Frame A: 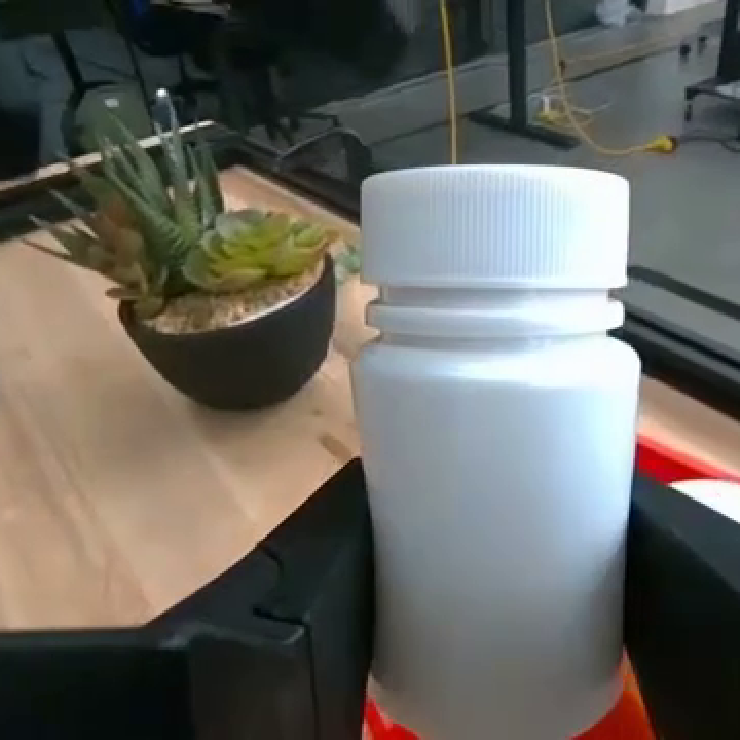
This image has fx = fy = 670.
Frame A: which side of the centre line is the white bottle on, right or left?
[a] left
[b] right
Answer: b
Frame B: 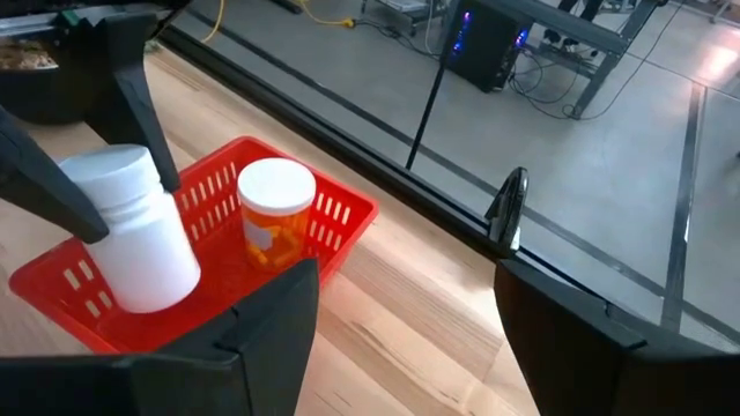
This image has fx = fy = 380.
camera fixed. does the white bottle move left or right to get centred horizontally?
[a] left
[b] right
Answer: b
